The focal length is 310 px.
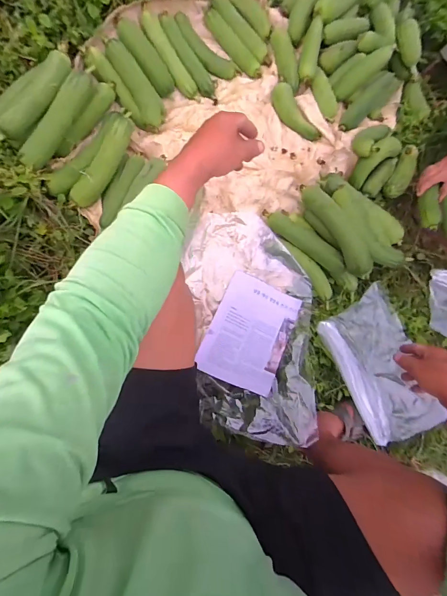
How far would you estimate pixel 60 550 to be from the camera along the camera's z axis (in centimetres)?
18.4

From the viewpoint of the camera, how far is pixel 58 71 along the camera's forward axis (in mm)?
696

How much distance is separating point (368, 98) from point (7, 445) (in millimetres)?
1088

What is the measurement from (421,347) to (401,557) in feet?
1.09

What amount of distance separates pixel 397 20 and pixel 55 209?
1.10 m

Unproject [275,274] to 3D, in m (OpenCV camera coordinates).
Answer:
(0.139, -0.062, 0.827)

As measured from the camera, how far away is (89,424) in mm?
237

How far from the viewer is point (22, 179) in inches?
26.34

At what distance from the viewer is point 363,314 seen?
856 millimetres

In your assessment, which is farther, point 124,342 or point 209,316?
point 209,316

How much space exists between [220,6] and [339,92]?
0.40 metres

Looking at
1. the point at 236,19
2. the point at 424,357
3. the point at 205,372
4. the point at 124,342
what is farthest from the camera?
the point at 236,19

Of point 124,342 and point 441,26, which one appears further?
point 441,26

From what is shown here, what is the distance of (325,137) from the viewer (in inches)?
34.80

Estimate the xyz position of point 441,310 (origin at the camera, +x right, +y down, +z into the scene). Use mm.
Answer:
(612, 36, 877)

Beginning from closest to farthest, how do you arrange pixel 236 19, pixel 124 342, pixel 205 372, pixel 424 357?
pixel 124 342 < pixel 424 357 < pixel 205 372 < pixel 236 19

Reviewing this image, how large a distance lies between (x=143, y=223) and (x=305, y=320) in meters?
0.56

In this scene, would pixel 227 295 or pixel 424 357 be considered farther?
pixel 227 295

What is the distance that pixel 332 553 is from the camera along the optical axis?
42.4 cm

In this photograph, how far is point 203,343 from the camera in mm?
789

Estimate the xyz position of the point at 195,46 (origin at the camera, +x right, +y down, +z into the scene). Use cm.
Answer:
(-7.6, -69.9, 86.5)

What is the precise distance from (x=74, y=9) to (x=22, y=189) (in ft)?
1.42

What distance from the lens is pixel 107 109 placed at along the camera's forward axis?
2.584 feet
